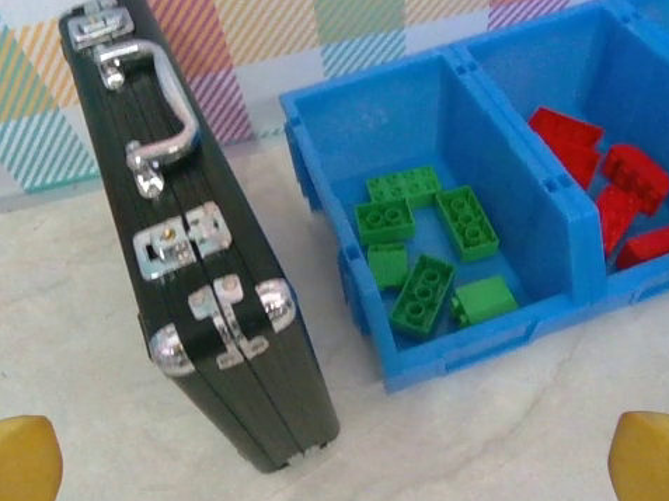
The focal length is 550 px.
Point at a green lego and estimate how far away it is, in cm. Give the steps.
Location: (474, 240)
Endpoints: (448, 232), (484, 214)
Apparent span = sqrt((484 - 448)^2 + (232 - 214)^2) = 40 px
Real span: about 3.4 cm
Depth = focal length * real span / apparent span = 550 * 3.4 / 40 = 46.8 cm
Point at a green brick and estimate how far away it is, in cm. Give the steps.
Location: (481, 301)
Endpoints: (452, 310), (510, 292)
Apparent span = sqrt((510 - 452)^2 + (310 - 292)^2) = 61 px
Real span: about 4.4 cm
Depth = focal length * real span / apparent span = 550 * 4.4 / 61 = 39.7 cm
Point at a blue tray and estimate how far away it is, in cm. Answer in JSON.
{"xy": [627, 62], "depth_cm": 46.4}
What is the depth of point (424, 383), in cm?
41.5
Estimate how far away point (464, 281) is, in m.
0.456
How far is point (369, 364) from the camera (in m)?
0.430
